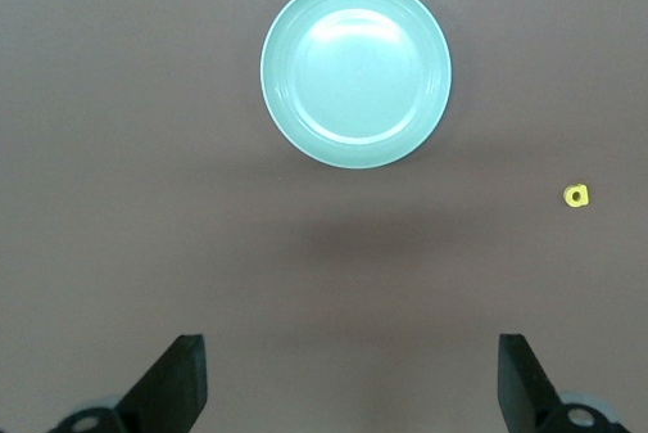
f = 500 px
my fingertips and the green plate at x=357, y=73: how far apart?
The gap is 15.6 in.
